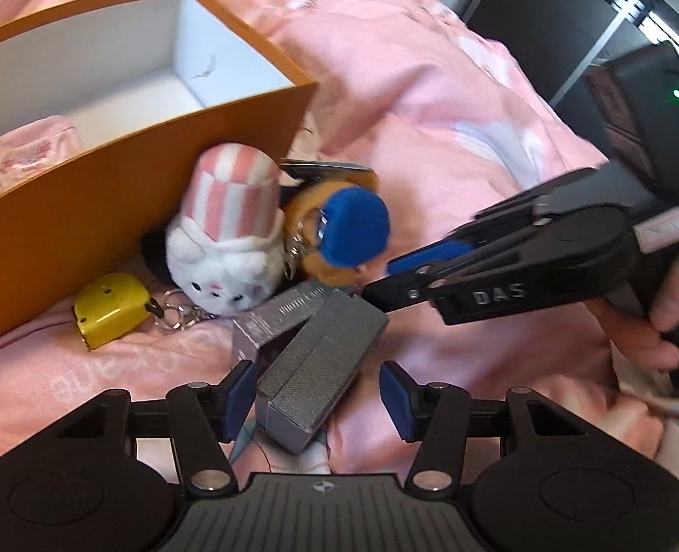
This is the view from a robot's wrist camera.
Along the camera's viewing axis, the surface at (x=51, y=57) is 22.5 centimetres out.
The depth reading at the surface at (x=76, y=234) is 17.7 centimetres.
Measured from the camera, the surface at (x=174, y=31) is 31.0 centimetres away.
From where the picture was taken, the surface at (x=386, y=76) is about 32.2 centimetres away.
